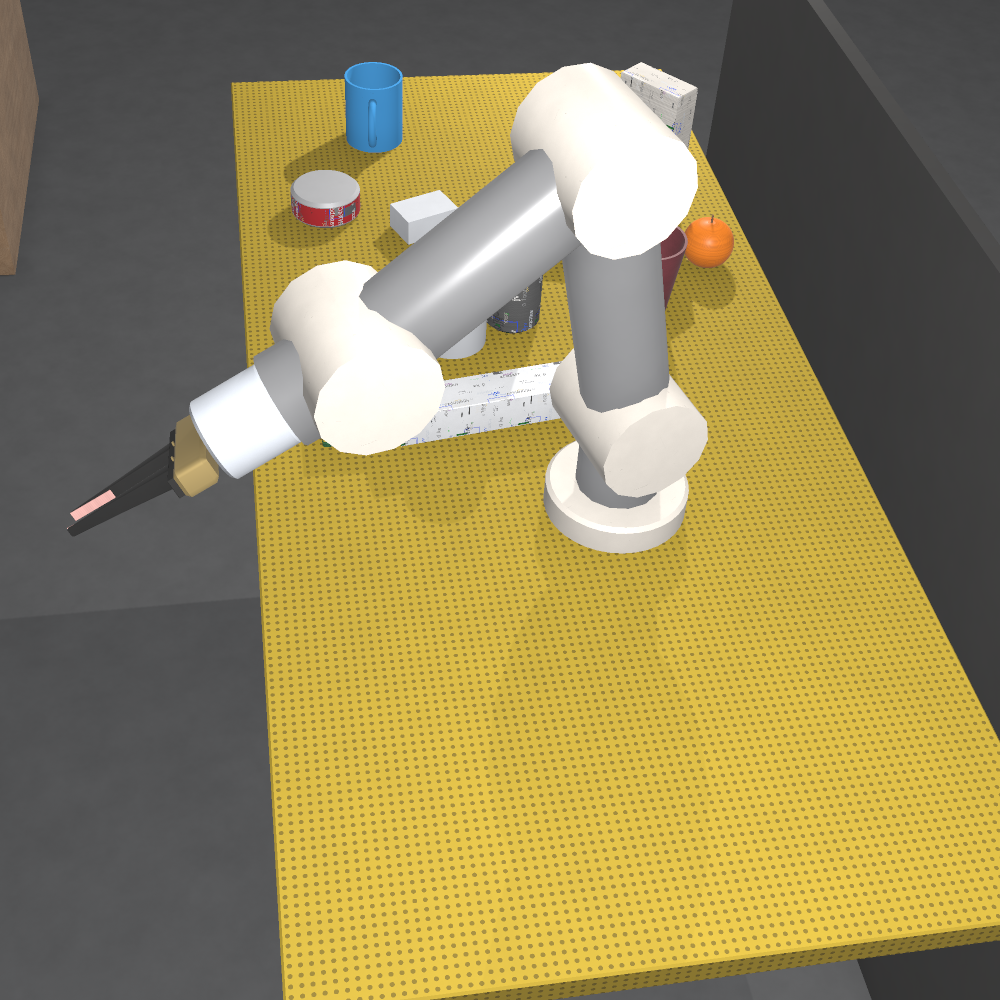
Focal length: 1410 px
distance from camera to the can @ (325, 198): 1.72m
the can @ (325, 198) distance from the mug @ (374, 107): 0.16m
the spot at (655, 437) depth value: 1.27m
the spot at (655, 437) → the block @ (419, 214) length: 0.57m
camera-nearest of the spot at (34, 628) and the spot at (554, 270): the spot at (554, 270)
foreground pick, the spot at (731, 345) vs the spot at (595, 509): the spot at (595, 509)
